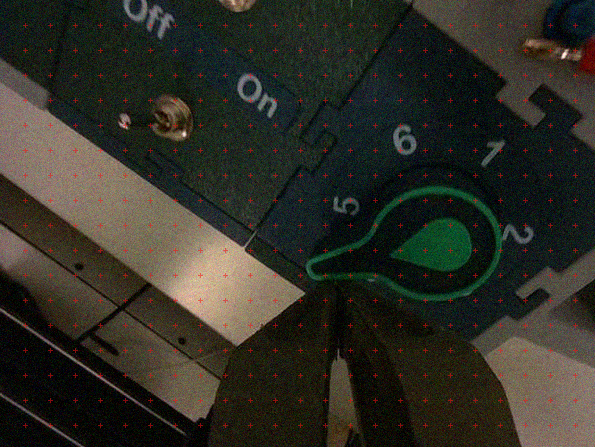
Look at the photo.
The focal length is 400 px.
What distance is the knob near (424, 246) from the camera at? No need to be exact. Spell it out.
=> thirteen centimetres
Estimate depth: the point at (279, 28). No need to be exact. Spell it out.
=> thirteen centimetres
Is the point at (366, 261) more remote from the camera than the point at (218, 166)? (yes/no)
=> no
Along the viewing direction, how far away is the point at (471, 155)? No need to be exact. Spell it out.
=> thirteen centimetres
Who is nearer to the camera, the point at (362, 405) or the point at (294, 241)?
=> the point at (362, 405)
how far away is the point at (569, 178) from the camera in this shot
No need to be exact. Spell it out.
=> twelve centimetres
